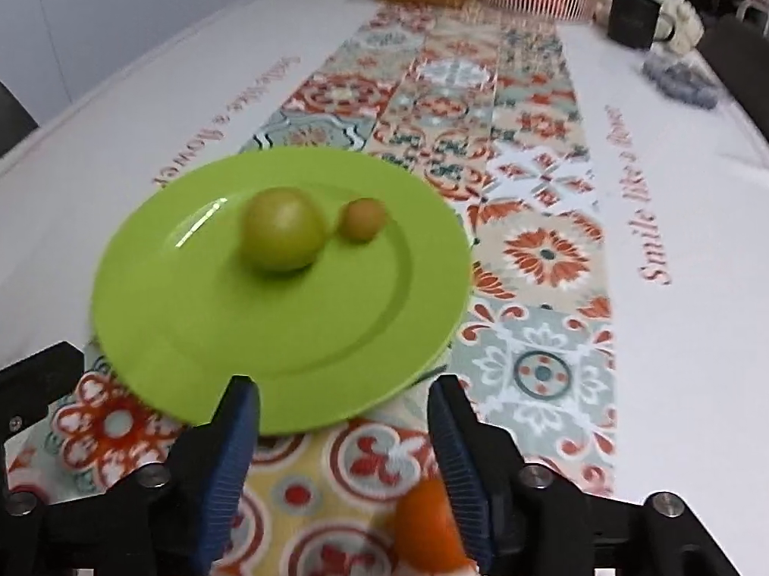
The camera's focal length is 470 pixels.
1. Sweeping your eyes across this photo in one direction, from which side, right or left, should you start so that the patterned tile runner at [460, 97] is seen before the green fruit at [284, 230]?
right
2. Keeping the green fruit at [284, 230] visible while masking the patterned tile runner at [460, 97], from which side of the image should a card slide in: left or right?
right
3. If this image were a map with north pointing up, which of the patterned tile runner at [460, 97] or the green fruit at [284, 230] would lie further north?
the patterned tile runner
